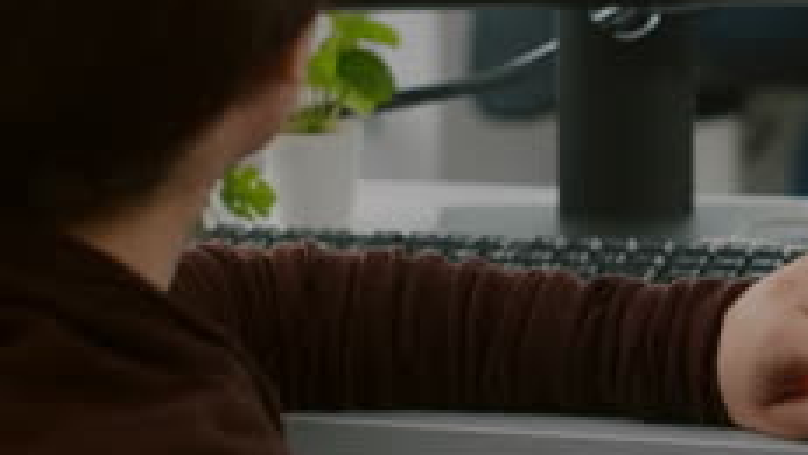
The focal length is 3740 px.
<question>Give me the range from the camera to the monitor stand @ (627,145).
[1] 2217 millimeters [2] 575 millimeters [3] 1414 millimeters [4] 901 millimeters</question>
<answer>[1]</answer>
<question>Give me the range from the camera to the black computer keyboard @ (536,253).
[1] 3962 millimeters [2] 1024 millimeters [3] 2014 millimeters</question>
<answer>[3]</answer>
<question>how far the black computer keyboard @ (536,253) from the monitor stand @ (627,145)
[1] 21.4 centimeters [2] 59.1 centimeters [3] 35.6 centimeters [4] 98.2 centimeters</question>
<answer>[1]</answer>
